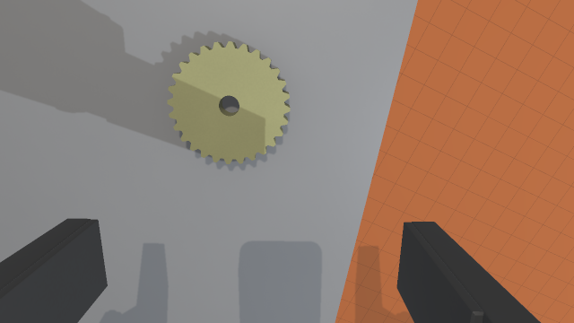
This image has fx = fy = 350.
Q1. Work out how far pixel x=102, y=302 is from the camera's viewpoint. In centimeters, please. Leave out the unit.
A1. 19

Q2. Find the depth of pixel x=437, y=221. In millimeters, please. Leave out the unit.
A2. 184

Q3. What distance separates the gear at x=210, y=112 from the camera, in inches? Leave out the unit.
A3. 6

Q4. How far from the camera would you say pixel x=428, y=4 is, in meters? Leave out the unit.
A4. 0.15

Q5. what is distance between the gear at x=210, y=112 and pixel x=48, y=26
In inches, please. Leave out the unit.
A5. 3

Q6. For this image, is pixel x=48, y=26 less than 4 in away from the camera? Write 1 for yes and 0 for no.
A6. 0

